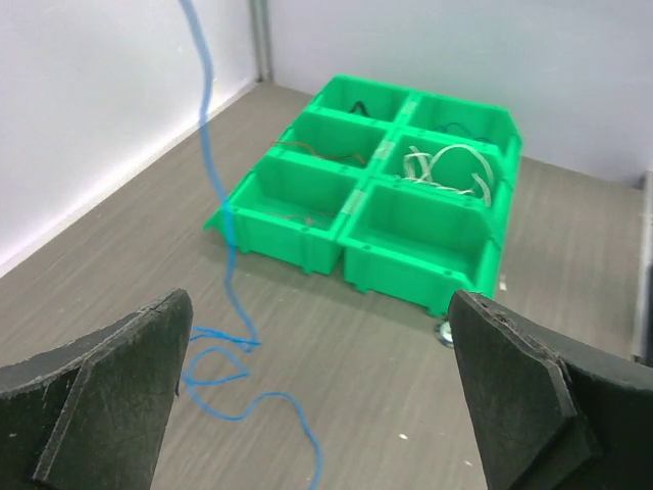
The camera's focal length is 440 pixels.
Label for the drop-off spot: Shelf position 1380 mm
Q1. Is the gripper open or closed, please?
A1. It is open.

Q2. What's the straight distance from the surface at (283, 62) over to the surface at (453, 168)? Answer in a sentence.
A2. It's about 0.461 m.

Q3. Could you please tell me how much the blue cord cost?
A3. I'm sorry, but the photo doesn't show how much the blue cord cost.

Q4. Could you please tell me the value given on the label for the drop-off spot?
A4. The label gives a value of 1380 mm.

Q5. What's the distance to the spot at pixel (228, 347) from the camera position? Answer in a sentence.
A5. I'd say 0.481 m.

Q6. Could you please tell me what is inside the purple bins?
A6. The bins are green, not purple.

